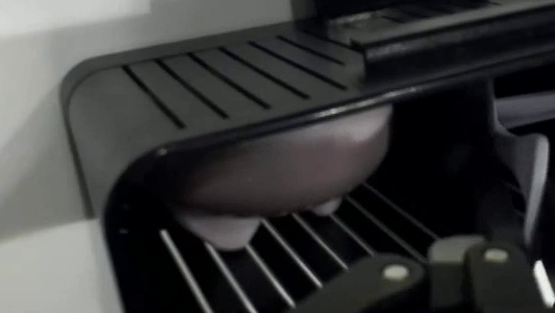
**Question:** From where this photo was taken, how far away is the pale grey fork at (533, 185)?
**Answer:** The pale grey fork at (533, 185) sits about 166mm away.

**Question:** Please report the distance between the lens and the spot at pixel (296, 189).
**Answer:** 190mm.

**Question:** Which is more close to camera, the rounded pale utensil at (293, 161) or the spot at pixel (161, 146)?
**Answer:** Closer: the spot at pixel (161, 146)

